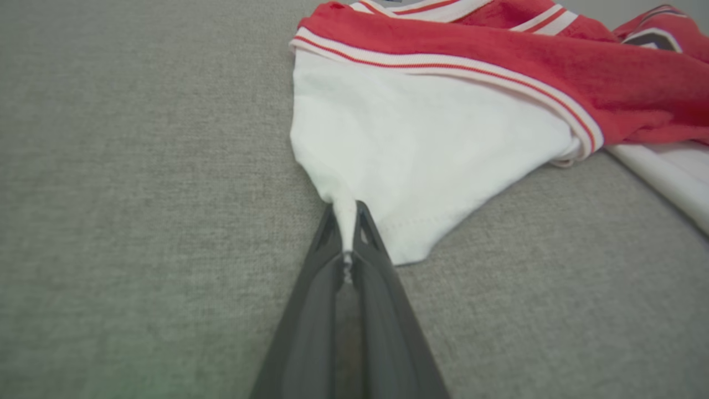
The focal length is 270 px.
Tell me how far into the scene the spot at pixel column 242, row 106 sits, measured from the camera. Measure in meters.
0.12 meters.
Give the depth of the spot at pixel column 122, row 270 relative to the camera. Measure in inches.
3 inches.
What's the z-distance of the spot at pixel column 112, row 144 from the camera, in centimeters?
10 centimeters.
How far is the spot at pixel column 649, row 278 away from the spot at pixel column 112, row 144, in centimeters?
22 centimeters.
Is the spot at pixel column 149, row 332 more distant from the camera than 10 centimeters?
No.
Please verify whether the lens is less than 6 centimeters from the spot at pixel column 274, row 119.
No.
